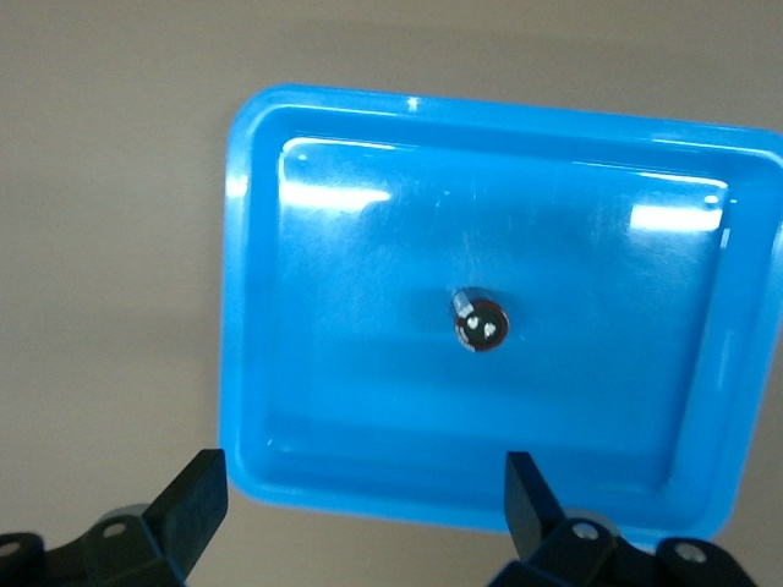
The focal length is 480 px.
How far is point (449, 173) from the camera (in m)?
0.303
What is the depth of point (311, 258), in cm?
31.6
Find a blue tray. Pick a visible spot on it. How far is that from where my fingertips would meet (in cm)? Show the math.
Where the fingertips would meet: at (365, 478), depth ≈ 16.4 cm
Blue tray: at (620, 235), depth ≈ 30.6 cm
Forward = object depth - fingertip depth = 30.6 - 16.4 = 14.2 cm
Right of the fingertips ≈ 15.7 cm
Down from the fingertips ≈ -10.3 cm
Straight-line distance = √(forward² + right² + down²) = √(14.2² + 15.7² + (-10.3)²) = 23.5 cm
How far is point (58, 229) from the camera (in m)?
0.318
